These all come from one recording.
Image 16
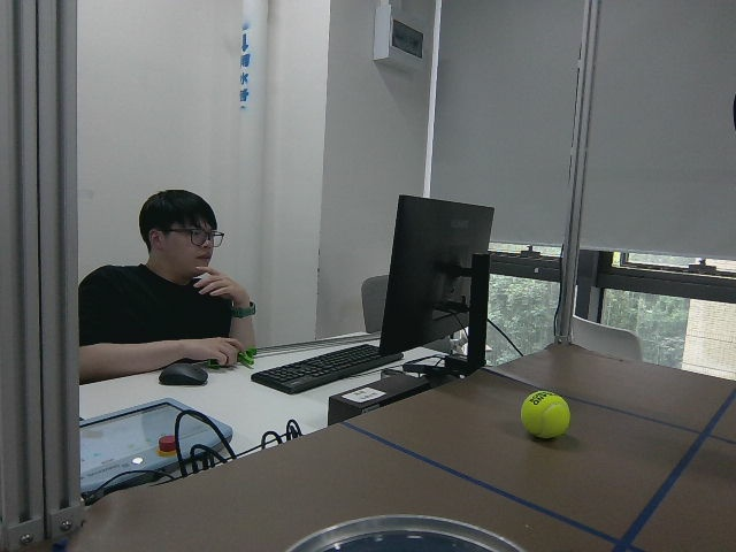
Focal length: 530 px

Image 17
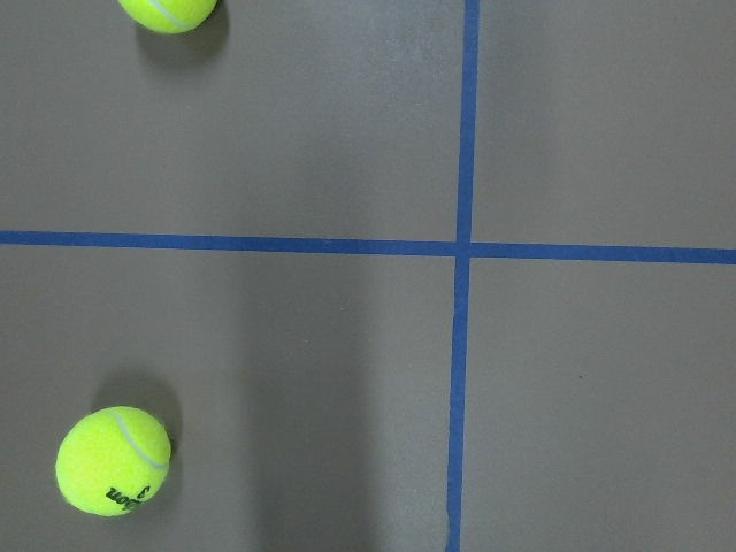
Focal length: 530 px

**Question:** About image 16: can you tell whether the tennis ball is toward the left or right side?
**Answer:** right

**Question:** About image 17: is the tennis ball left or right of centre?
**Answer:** left

